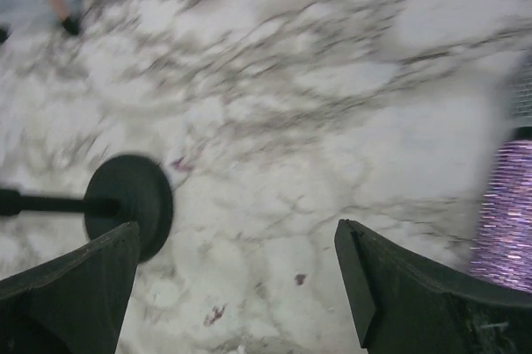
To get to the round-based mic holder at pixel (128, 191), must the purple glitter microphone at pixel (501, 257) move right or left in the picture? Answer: left
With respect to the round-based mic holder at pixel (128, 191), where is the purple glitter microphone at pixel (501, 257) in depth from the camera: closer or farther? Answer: closer
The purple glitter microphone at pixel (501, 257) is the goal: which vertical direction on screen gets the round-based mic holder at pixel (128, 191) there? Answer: down
